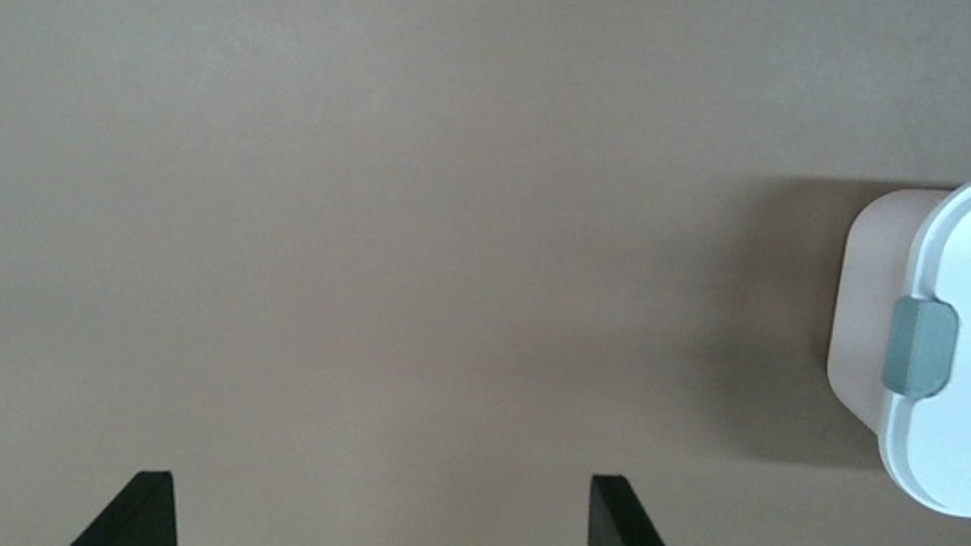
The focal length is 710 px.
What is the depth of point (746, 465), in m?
0.642
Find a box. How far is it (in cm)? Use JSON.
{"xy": [946, 372], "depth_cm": 45.6}
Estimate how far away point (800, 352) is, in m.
0.621
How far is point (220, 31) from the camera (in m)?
0.604
